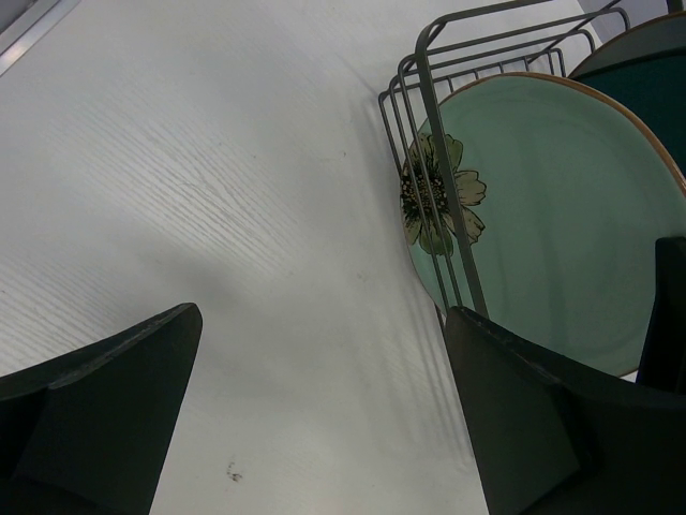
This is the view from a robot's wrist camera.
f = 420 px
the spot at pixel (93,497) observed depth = 8.6 centimetres
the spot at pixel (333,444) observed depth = 35.8 centimetres
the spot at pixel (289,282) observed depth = 33.2 centimetres
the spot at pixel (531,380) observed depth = 8.6 centimetres
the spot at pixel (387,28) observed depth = 34.4 centimetres
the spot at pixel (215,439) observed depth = 31.8 centimetres
